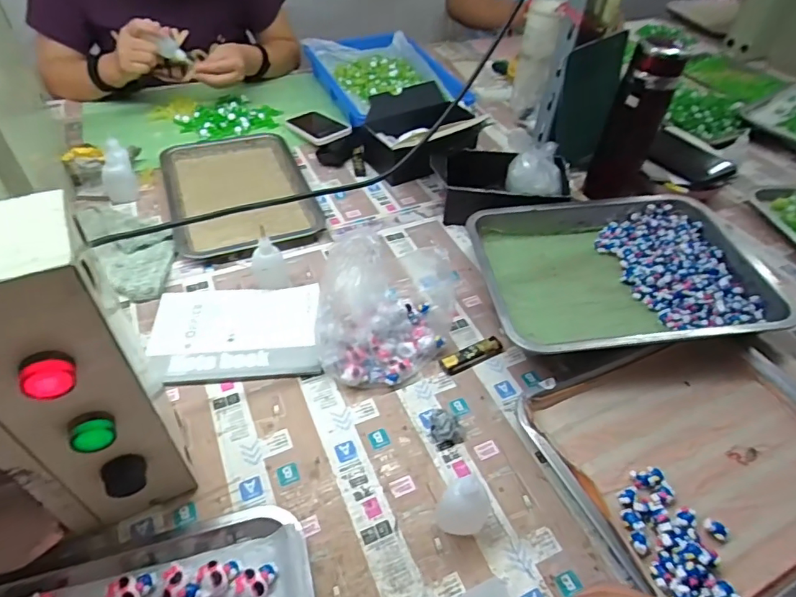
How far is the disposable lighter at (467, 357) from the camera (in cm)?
59.6
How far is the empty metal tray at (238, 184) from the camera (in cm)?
80.5
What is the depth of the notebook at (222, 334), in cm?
60.5
